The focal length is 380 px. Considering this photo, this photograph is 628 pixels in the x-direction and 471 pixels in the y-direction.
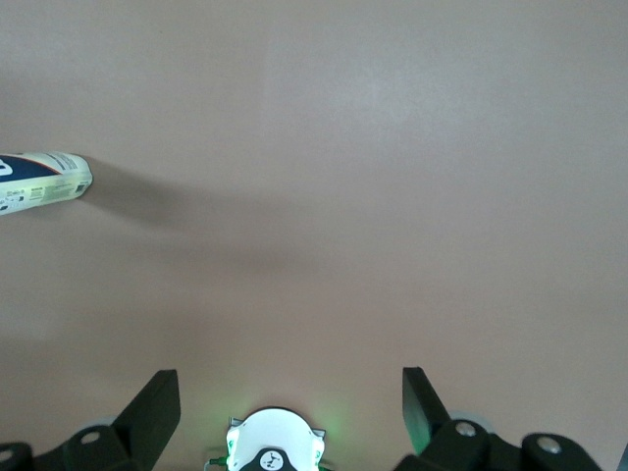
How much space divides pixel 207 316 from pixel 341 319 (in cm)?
23.7

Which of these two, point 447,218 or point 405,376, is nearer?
point 405,376

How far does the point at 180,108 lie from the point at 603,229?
2.329 ft

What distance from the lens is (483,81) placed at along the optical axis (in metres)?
0.57

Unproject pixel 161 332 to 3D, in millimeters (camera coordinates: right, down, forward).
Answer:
(-278, 171, 679)

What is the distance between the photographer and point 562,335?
669mm

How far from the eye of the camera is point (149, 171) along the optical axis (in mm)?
608

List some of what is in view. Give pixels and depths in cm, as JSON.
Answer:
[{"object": "tube", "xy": [44, 181], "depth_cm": 50.3}]

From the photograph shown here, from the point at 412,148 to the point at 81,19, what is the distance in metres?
0.53

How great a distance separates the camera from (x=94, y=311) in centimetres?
67.1

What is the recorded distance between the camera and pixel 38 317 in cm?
67.6

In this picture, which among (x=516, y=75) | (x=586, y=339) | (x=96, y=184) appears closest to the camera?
(x=516, y=75)

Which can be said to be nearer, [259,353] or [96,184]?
[96,184]

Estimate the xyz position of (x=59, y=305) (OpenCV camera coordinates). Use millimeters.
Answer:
(-457, 122, 669)

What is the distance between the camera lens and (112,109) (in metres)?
0.58

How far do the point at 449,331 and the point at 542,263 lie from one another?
0.631 ft

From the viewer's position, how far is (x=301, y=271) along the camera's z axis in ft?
2.12

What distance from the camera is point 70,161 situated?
56.5 centimetres
